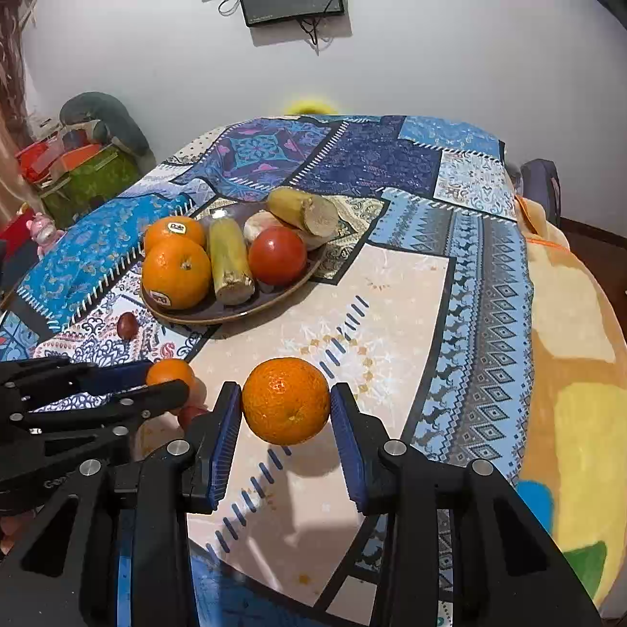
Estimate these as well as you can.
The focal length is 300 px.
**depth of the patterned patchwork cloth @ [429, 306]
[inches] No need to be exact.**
around 9 inches

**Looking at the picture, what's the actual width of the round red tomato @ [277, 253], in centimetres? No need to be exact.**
around 5 centimetres

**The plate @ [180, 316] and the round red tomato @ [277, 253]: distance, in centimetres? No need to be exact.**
around 10 centimetres

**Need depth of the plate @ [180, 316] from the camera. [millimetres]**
around 243 millimetres

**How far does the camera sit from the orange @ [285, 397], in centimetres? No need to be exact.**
around 11 centimetres

